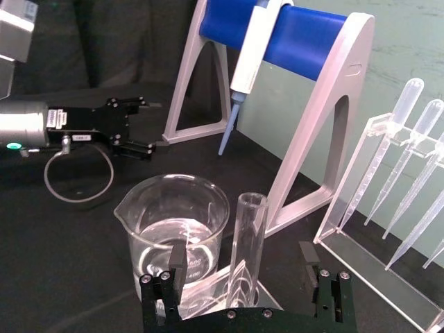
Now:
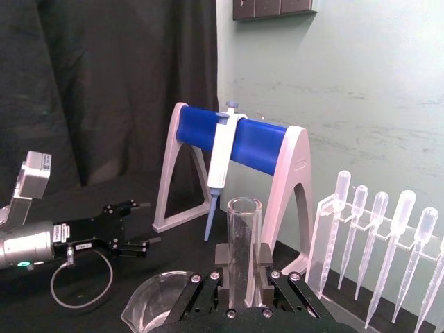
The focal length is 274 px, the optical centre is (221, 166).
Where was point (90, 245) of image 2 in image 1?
[89, 137]
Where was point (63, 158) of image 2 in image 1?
[71, 51]
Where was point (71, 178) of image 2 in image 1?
[78, 76]
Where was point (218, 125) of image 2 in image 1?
[255, 8]
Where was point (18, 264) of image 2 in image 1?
[7, 145]
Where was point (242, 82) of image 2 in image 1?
out of view
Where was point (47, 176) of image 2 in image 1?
[29, 29]
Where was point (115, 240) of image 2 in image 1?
[117, 136]
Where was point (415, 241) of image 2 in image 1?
out of view
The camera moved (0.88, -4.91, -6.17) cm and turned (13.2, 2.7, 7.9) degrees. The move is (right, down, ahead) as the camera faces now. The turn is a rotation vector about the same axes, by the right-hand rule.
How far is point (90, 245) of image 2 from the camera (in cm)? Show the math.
Match in image 1: (89, 137)
Lens distortion: small
With the camera's turn undone = (89, 137) rotated by (-13.2, -2.7, -7.9) degrees = (73, 220)
Parallax in y = 220 - 245 = -25 px
Pixels from centre = 220 - 166 = 54 px
Depth = (focal length × move down - pixels from centre × move ahead) / parallax = (274 × (-4.91) - 54 × (-6.17)) / (-25) = (-1345.34 - (-333.18)) / (-25) = -1012.16 / (-25) = 40.5 cm
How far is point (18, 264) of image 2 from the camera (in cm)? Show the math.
Match in image 1: (7, 145)
Lens distortion: small
With the camera's turn undone = (7, 145) rotated by (-13.2, -2.7, -7.9) degrees = (-16, 241)
Parallax in x = -16 - 18 = -34 px
Pixels from centre = -16 - 221 = -237 px
Depth = (focal length × move right - pixels from centre × move ahead) / parallax = (274 × 0.88 - (-237) × (-6.17)) / (-34) = (241.12 - 1462.29) / (-34) = -1221.17 / (-34) = 35.9 cm
